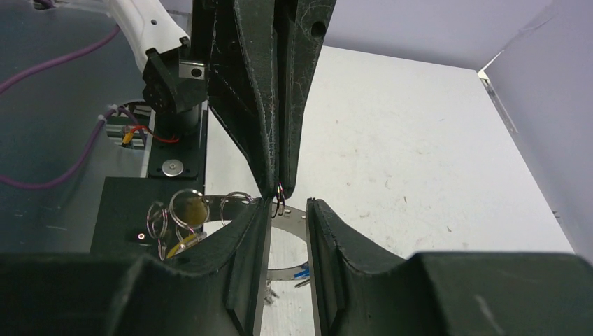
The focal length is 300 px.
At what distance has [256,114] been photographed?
0.475 feet

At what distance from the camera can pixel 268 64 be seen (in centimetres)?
13.5

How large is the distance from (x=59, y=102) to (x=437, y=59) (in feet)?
2.767

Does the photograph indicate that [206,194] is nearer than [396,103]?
Yes

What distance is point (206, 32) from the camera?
167mm

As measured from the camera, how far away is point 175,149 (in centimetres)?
46.6

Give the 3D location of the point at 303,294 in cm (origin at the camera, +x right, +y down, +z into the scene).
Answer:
(1.2, 17.3, 41.4)

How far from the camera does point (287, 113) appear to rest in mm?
140

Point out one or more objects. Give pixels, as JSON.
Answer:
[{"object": "yellow-headed key", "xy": [195, 209]}, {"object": "blue key", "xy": [301, 274]}]

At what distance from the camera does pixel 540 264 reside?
0.035 meters

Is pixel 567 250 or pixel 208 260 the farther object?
pixel 567 250

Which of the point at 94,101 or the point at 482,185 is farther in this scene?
the point at 482,185

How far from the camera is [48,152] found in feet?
1.371

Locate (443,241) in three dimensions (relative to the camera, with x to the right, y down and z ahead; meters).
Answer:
(0.258, 0.127, 0.520)

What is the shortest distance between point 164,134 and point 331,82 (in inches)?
14.03

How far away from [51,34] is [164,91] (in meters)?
0.330

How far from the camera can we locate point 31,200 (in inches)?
15.05

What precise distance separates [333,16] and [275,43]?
0.609 m
